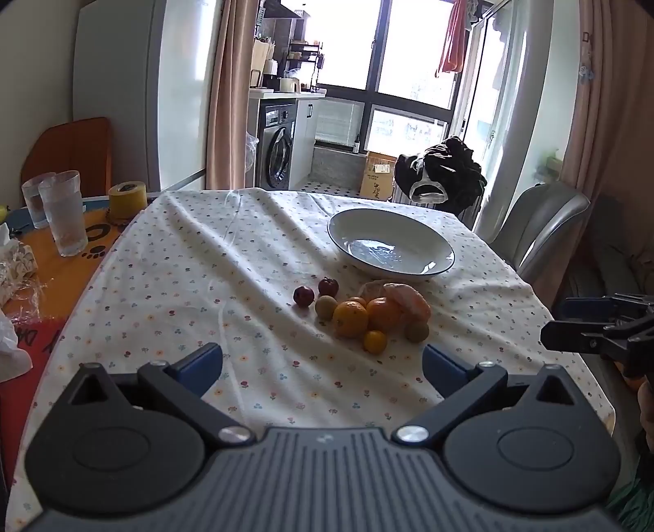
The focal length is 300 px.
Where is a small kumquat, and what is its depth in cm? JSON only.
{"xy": [375, 342], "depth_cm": 30.9}
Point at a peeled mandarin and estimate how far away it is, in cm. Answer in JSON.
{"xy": [403, 301], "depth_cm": 33.0}
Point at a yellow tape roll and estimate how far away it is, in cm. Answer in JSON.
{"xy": [128, 199], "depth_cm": 47.2}
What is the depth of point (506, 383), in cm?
7.7
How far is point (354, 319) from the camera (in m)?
0.315
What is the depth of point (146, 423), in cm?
5.5
